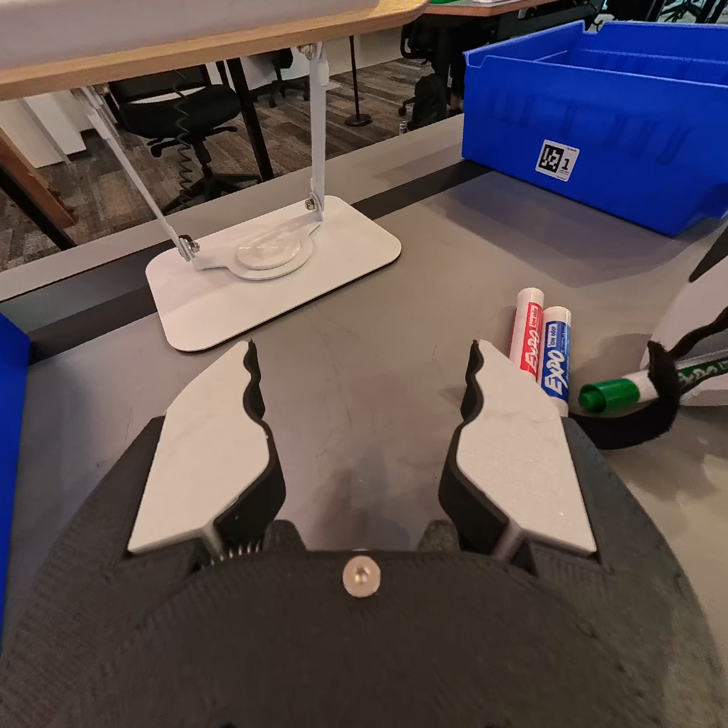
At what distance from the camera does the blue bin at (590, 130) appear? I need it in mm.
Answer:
approximately 282 mm
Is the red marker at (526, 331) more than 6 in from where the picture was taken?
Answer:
yes
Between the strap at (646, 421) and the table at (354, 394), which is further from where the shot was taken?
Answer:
the table
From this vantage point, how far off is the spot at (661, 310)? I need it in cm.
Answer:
approximately 22.9 cm
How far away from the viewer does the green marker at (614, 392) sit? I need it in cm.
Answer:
approximately 16.8 cm
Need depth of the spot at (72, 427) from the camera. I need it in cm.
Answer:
approximately 20.8 cm
